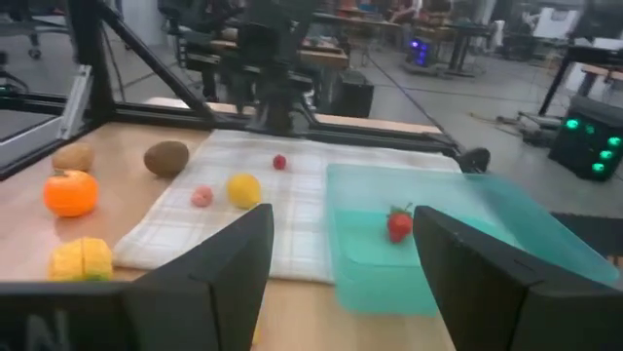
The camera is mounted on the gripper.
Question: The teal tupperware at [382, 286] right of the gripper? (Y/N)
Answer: Y

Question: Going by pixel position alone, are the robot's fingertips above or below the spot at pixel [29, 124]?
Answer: In the image, the robot's fingertips are below the spot at pixel [29, 124].

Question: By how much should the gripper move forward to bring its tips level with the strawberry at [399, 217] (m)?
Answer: Along the tool axis, the strawberry at [399, 217] sits beyond the tool tip by 0.248m.

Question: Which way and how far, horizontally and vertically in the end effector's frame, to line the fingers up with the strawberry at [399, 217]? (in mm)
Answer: The in-plane displacement from the gripper axis to the strawberry at [399, 217] amounts to 98mm right and 131mm down.

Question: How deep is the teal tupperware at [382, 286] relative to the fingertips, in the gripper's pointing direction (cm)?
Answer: Looking down the gripper's axis, the fingertips are behind the teal tupperware at [382, 286] by 12.5cm.

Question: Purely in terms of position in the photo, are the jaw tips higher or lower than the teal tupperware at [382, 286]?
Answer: In the photo, the jaw tips appear higher than the teal tupperware at [382, 286].

